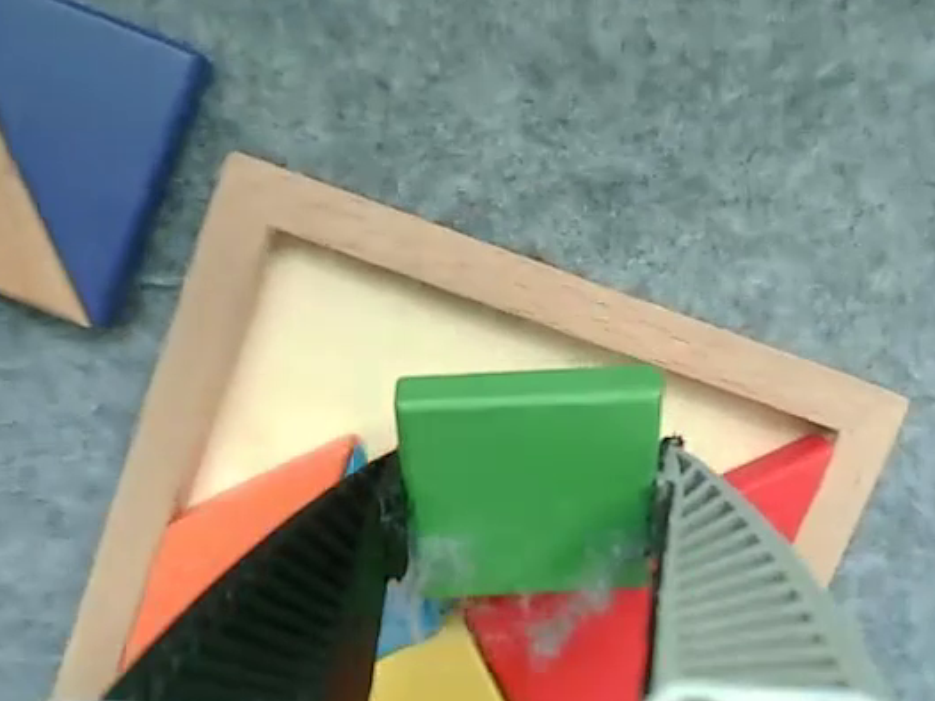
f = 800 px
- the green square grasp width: 36 mm.
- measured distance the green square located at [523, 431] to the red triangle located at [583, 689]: 56 mm.
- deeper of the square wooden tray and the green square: The square wooden tray.
